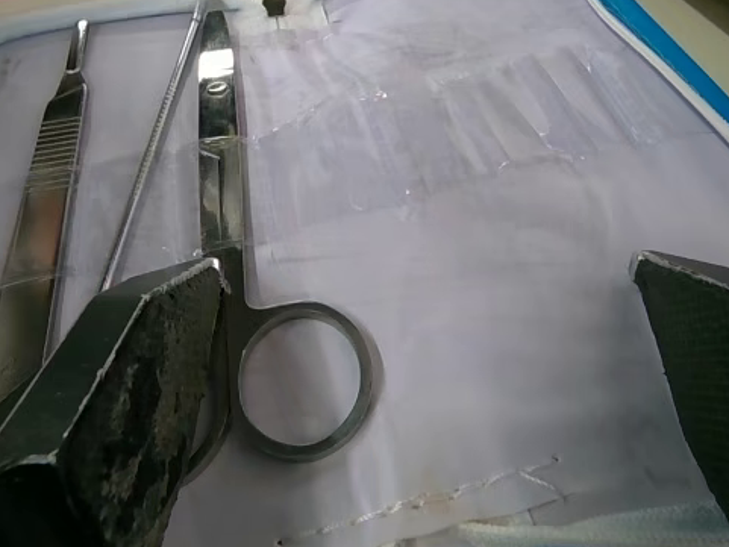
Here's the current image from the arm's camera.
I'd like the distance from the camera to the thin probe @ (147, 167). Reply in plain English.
Approximately 12.0 centimeters.
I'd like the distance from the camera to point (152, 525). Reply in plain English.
Approximately 7.3 centimeters.
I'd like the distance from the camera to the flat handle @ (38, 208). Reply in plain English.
Approximately 12.0 centimeters.
